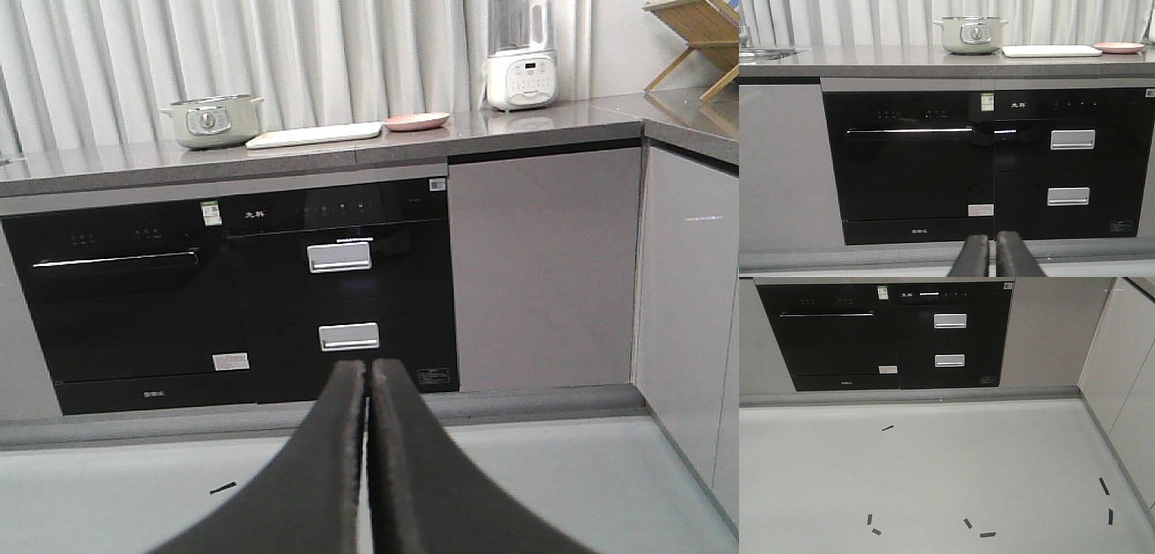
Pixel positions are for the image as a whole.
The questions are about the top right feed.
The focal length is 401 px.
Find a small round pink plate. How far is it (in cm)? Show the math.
Location: (1120, 47)
Edge pixels: (1096, 48), (1142, 48)
Apparent size = 1142 − 1096 = 46 px
Real size ≈ 17.6 cm
Distance = focal length × real size ÷ apparent size = 401 × 17.6 ÷ 46 = 153.4 cm
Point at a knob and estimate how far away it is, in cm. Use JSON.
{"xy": [975, 33], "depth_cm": 152.0}
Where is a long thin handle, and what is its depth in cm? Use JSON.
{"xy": [909, 130], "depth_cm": 142.8}
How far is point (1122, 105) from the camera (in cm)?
145.1
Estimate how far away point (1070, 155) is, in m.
1.513
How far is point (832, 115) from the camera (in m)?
1.401
